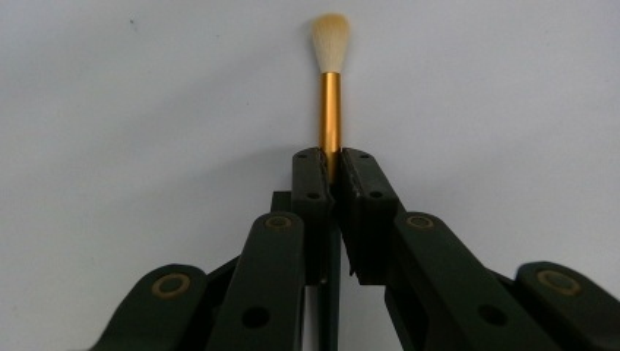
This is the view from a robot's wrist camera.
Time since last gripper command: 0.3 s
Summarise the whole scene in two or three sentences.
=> A dark two-fingered gripper holds a brush between its jaws. The brush has pale bristles and a shiny gold-coloured ferrule, and it points away from the camera. The background is a plain, greyish-white surface with a few tiny dark specks.
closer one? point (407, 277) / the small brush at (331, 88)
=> point (407, 277)
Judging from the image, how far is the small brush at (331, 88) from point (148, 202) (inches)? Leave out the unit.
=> 2.9
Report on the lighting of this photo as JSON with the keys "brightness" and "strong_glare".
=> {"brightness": "dim", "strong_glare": false}
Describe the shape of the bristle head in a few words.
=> Rounded, like an elongated oval
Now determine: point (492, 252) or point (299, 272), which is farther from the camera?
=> point (492, 252)
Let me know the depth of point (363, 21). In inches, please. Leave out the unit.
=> 4.2
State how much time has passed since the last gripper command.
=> It has been 0.3 s since the last gripper command.
